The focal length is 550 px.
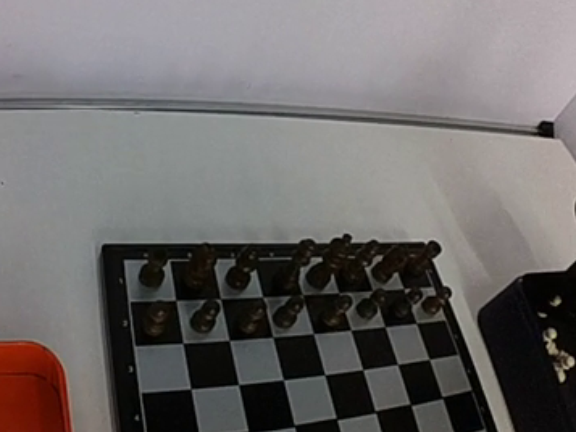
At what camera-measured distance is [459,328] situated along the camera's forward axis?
1.457 feet

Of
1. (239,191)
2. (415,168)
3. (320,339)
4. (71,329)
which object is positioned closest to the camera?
(71,329)

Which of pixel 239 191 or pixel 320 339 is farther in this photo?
pixel 239 191

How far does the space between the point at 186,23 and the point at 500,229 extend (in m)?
0.388

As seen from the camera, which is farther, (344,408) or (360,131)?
(360,131)

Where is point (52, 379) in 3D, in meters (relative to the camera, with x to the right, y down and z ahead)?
(-0.136, 0.097, 0.291)

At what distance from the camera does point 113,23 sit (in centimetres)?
43.5

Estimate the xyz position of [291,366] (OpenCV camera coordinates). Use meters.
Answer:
(0.004, 0.102, 0.363)

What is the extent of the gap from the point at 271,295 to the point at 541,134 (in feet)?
2.013

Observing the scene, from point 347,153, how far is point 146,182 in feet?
0.700

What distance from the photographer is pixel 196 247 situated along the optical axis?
0.395m

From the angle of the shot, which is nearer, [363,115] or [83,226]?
[83,226]

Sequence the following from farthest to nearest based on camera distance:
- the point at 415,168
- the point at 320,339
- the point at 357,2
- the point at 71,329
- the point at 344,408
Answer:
the point at 415,168
the point at 357,2
the point at 320,339
the point at 344,408
the point at 71,329

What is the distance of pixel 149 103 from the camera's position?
19.94 inches

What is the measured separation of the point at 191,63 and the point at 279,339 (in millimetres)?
277

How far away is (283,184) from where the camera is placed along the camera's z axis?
489mm

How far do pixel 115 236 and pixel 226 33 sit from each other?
0.220 metres

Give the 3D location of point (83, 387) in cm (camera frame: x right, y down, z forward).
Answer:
(-12.5, 10.8, 31.4)

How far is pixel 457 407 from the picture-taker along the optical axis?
15.48 inches

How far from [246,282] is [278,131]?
0.642ft

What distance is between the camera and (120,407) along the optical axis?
0.303 meters

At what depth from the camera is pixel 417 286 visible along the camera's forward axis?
17.85 inches

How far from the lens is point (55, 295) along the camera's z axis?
0.344 metres
